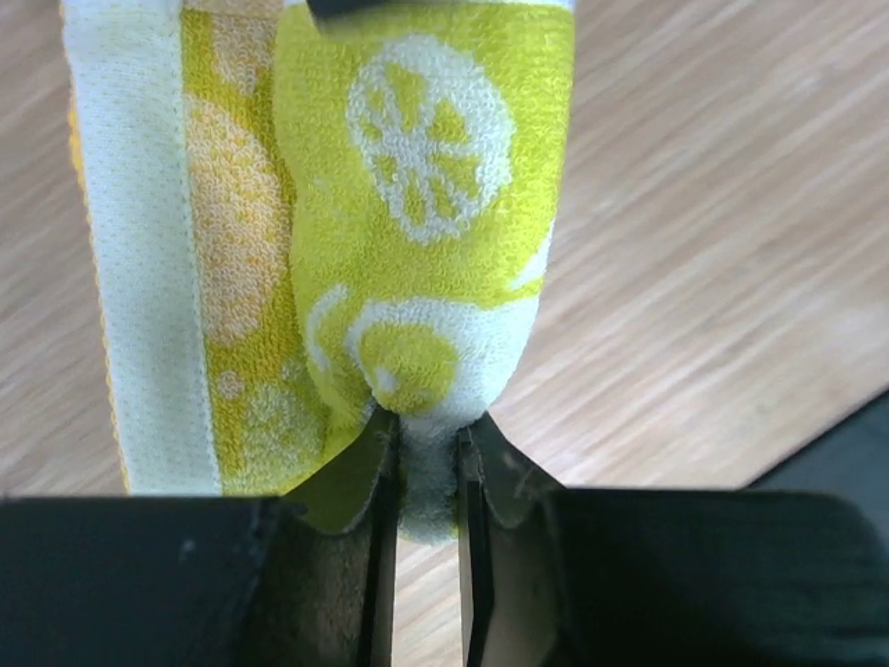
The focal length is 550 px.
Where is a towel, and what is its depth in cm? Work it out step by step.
Pixel: (322, 204)
Opposite edges: (97, 269), (543, 271)
Span in the image = sqrt((543 - 97)**2 + (271 - 269)**2) = 446 px
Actual span ~ 9.0 cm
Distance = focal length * actual span / span in the image = 550 * 9.0 / 446 = 11.1 cm
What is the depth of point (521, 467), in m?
0.09
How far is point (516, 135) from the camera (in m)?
0.09
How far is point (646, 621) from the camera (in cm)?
3.0
